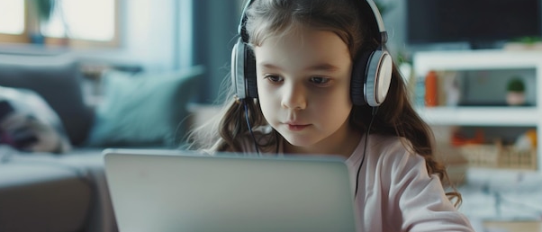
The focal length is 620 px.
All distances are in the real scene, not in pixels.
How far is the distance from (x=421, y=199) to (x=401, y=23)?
3766 mm

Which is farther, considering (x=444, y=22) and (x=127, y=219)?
(x=444, y=22)

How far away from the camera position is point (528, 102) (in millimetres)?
3963

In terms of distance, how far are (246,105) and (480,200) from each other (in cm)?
193

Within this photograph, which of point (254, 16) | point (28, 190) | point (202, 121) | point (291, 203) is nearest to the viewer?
point (291, 203)

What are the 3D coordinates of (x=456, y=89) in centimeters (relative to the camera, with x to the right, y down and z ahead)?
(120, -17, 400)

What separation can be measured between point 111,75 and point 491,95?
2680 millimetres

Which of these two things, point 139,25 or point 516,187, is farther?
point 139,25

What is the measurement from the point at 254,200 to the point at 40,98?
1.92 metres

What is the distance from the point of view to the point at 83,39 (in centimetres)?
360

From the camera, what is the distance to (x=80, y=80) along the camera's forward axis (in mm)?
2721

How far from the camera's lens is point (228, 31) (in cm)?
393

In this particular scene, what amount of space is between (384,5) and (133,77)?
1.91 meters

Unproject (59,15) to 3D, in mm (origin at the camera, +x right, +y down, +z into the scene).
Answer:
(-1117, -531, 3284)

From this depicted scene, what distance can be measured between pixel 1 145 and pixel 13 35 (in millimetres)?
1312

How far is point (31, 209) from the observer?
1.66 meters

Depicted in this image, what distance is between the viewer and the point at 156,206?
2.21 feet

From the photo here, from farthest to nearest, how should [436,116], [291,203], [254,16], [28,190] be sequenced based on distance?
[436,116] > [28,190] > [254,16] > [291,203]

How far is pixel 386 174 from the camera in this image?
851mm

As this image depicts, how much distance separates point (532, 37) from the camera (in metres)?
3.93

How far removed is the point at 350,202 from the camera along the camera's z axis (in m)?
0.60

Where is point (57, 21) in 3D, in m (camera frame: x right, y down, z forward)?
(-1.14, -0.51, 3.32)
